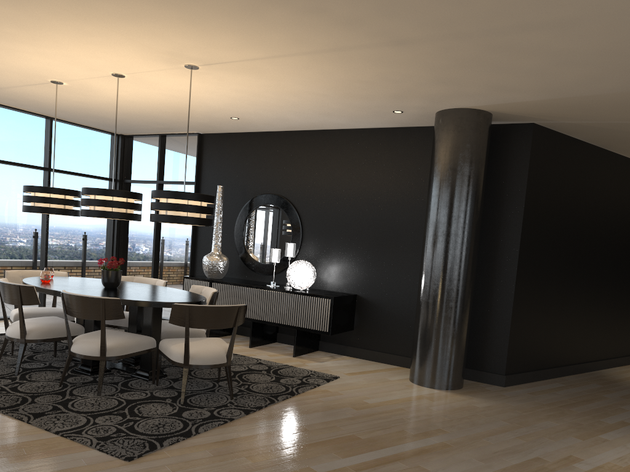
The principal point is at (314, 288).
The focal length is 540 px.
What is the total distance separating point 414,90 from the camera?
15.5 feet

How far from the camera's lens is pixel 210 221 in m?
4.59

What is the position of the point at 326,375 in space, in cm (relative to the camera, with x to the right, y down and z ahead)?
(12, 89, 550)

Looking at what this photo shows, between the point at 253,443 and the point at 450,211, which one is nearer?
the point at 253,443

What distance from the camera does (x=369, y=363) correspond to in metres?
6.31

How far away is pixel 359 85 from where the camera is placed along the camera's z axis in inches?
185

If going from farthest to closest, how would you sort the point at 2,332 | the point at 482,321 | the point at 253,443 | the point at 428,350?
the point at 2,332, the point at 482,321, the point at 428,350, the point at 253,443

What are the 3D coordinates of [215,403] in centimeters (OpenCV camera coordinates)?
(-79, 92, 432)

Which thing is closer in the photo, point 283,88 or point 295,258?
point 283,88

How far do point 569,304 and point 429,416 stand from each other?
115 inches

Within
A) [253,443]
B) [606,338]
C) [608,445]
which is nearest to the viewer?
[253,443]

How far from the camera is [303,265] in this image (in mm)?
6294

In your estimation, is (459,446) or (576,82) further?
(576,82)

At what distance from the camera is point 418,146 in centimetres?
609

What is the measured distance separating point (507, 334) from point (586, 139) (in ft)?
7.89

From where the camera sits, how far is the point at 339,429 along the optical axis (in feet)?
13.2

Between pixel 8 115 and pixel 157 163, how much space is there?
6.48 ft

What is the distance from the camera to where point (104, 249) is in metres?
8.36

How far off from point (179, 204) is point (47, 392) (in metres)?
1.81

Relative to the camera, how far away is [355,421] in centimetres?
421

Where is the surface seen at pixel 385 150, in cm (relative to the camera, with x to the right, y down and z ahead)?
(82, -159, 629)

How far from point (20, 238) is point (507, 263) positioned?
6.14m

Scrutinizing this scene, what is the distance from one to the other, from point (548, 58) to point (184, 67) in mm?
2856
